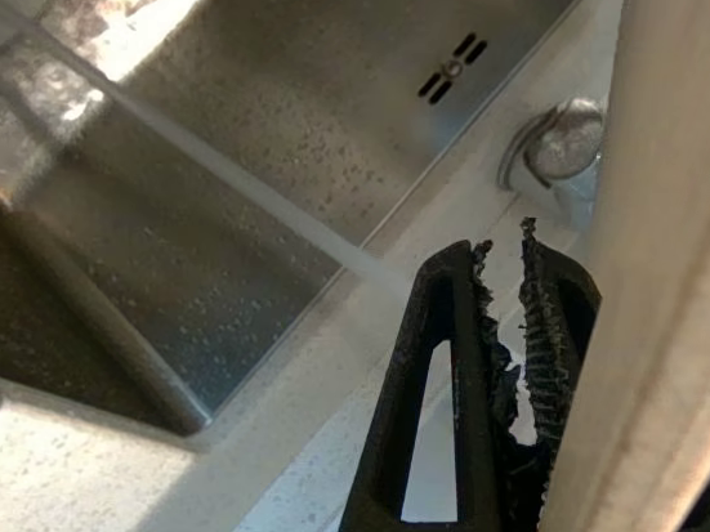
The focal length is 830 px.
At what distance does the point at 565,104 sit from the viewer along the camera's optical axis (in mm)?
459

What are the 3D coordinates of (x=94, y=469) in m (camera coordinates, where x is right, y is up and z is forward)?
(-0.115, -0.090, 0.375)

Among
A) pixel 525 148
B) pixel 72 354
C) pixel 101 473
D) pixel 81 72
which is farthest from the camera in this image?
pixel 81 72

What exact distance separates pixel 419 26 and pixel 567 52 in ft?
0.298

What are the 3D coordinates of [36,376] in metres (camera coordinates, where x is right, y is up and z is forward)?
(-0.131, -0.046, 0.353)

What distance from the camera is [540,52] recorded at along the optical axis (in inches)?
18.69

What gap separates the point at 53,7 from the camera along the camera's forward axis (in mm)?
489

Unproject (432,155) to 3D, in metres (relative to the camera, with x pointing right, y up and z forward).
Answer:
(0.044, 0.063, 0.477)

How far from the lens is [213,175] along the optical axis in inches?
20.00

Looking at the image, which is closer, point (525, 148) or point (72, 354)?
point (72, 354)

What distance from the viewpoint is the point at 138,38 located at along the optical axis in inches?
20.93

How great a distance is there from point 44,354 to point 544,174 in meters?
0.269

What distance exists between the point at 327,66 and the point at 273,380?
192 millimetres

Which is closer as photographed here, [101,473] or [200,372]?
[101,473]

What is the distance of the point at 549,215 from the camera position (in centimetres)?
50.3

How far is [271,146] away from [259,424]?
0.164m

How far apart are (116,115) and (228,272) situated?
0.132m

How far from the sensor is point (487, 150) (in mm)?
476

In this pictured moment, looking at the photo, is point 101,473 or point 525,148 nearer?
point 101,473

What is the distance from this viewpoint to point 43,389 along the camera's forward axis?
1.144 feet

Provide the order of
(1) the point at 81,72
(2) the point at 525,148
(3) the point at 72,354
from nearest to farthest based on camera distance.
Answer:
(3) the point at 72,354 → (2) the point at 525,148 → (1) the point at 81,72

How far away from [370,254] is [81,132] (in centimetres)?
20.8

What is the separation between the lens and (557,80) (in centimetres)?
47.9
